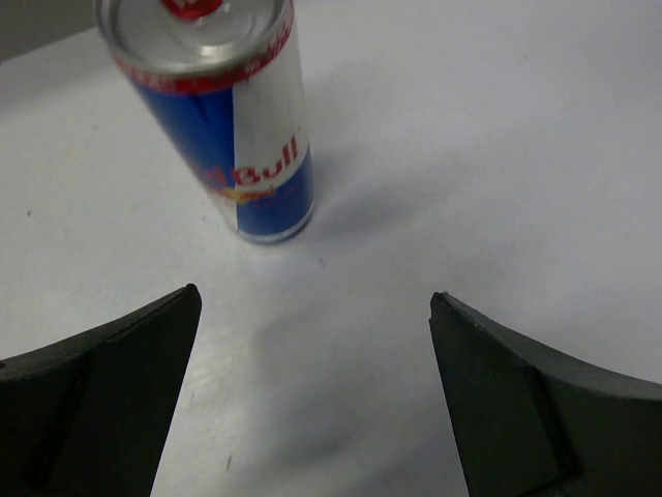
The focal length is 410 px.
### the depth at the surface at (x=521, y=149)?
24.1 cm

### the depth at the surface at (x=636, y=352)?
20.5 cm

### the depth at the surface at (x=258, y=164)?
14.0 cm

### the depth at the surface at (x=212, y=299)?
21.4 cm

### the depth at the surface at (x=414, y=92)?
25.4 cm

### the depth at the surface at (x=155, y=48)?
10.2 cm

